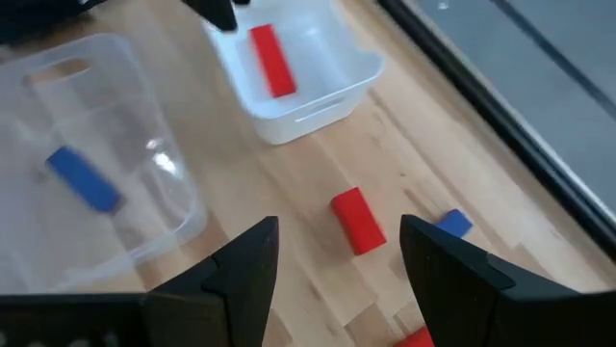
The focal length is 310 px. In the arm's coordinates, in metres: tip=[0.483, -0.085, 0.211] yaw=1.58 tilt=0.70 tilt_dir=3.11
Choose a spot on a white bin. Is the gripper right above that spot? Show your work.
White bin: at (334, 70)
Going straight down, the gripper lands at: (317, 265)
Gap right in the picture: about 0.021 m
Gap up in the picture: about 0.228 m
Picture right, in the arm's axes = (cos(yaw), sin(yaw)) = (cos(1.58), sin(1.58)) = (-0.009, 1.000)
Picture up, in the arm's axes = (-sin(yaw), cos(yaw)) = (-1.000, -0.009)
Move = gap right * picture right + gap up * picture up = 0.021 * (-0.009, 1.000) + 0.228 * (-1.000, -0.009) = (-0.228, 0.019) m
Target = tip + move = (0.483, -0.085) + (-0.228, 0.019) = (0.255, -0.066) m
Distance to move = sqrt((-0.228)^2 + 0.019^2) = 0.229 m
Lined up (within 0.02 m)? 0.229 >= 0.02, so no
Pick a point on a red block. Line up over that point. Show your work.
Red block: at (351, 210)
Going straight down, the gripper lands at: (317, 265)
Gap right in the picture: about 0.031 m
Gap up in the picture: about 0.049 m
Picture right, in the arm's axes = (cos(yaw), sin(yaw)) = (cos(1.58), sin(1.58)) = (-0.009, 1.000)
Picture up, in the arm's axes = (-sin(yaw), cos(yaw)) = (-1.000, -0.009)
Move = gap right * picture right + gap up * picture up = 0.031 * (-0.009, 1.000) + 0.049 * (-1.000, -0.009) = (-0.049, 0.031) m
Target = tip + move = (0.483, -0.085) + (-0.049, 0.031) = (0.434, -0.054) m
Distance to move = sqrt((-0.049)^2 + 0.031^2) = 0.058 m
Already lined up (within 0.02 m)? 0.058 >= 0.02, so no
